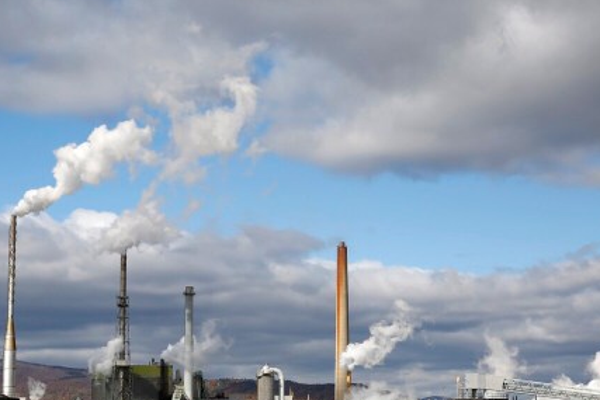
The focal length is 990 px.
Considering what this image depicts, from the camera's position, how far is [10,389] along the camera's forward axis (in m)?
63.1

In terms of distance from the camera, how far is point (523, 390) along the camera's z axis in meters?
60.6

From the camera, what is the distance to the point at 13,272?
228 feet

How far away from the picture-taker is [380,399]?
75825 millimetres
